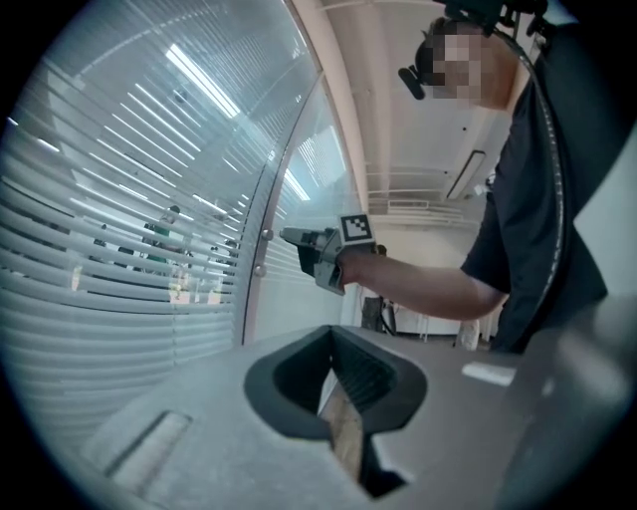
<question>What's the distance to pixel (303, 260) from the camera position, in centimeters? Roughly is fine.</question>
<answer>34 centimeters</answer>
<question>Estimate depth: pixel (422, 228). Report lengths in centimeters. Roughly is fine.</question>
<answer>361 centimeters</answer>
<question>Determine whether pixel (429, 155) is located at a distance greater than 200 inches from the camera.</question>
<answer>no</answer>
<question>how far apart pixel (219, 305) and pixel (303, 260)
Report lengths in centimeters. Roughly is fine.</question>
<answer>23 centimeters</answer>
